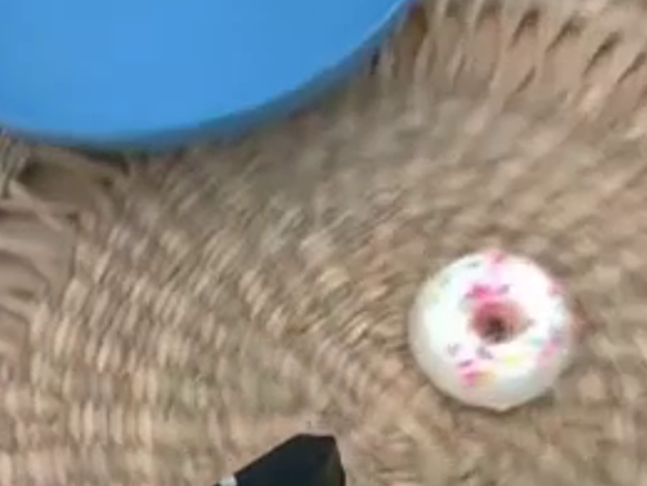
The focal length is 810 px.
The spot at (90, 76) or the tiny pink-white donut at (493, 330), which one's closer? tiny pink-white donut at (493, 330)
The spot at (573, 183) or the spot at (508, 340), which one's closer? spot at (508, 340)
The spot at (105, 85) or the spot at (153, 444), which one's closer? spot at (153, 444)
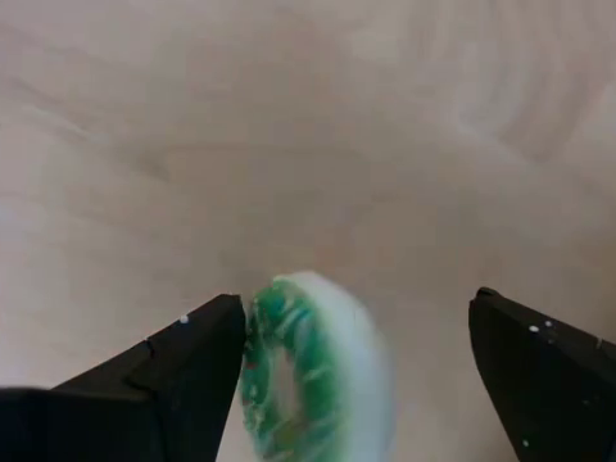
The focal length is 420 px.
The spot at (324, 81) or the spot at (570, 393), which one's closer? spot at (570, 393)
